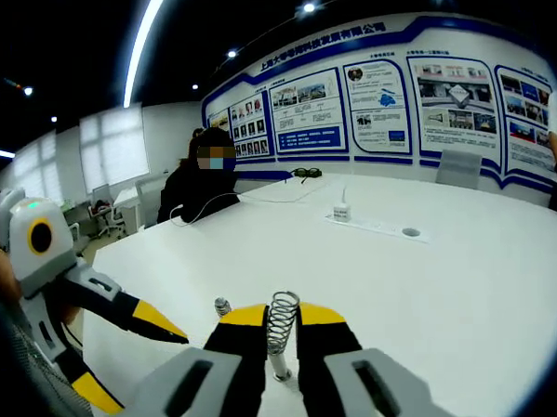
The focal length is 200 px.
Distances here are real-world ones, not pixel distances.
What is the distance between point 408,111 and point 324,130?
1.071 metres

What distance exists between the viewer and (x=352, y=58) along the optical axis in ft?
5.267

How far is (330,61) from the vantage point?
5.922ft

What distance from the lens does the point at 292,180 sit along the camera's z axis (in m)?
1.025

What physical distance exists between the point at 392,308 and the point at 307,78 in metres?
2.666

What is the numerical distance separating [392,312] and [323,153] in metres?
2.413

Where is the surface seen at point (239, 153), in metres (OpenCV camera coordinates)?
(-0.762, -1.068, 3.652)

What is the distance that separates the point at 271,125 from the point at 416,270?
9.691 ft

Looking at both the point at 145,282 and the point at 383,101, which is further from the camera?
the point at 383,101

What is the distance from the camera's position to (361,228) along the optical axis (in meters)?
0.406

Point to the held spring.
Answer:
(282, 321)

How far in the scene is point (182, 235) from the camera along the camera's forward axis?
1.614 feet

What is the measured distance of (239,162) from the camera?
12.288ft

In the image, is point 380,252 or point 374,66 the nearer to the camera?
point 380,252

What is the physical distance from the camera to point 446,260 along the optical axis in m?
0.232

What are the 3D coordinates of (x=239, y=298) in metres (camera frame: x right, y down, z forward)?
(-0.055, 0.126, 0.250)

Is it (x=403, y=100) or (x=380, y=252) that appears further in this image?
(x=403, y=100)

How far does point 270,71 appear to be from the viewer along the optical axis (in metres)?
2.461
